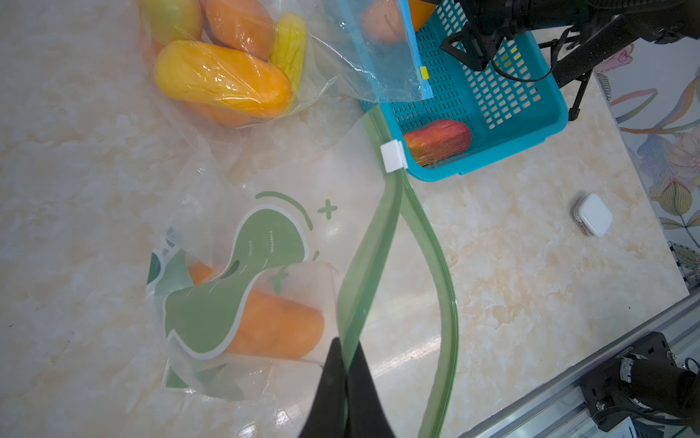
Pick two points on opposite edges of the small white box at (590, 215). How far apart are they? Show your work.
Real size ≈ 6.2 cm
Opposite edges: (578, 226), (604, 203)
Apparent size = √((604 − 578)² + (226 − 203)²) = 35 px
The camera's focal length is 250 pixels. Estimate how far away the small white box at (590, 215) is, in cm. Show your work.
Distance = focal length × real size / apparent size = 250 × 6.2 / 35 = 44.3 cm
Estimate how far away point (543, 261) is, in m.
0.404
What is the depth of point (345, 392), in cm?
6.9
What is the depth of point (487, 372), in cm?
34.6
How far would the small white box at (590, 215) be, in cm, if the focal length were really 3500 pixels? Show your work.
Distance = focal length × real size / apparent size = 3500 × 6.2 / 35 = 620.0 cm
